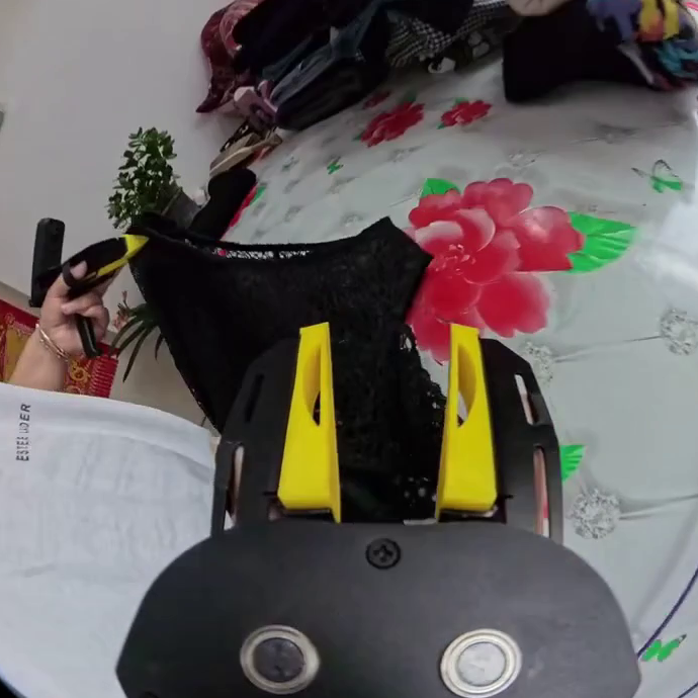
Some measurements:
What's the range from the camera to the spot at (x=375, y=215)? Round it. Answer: 33 centimetres
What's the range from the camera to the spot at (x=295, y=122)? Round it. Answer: 66 centimetres
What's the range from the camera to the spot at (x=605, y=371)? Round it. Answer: 14 centimetres
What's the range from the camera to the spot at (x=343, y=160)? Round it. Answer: 45 centimetres
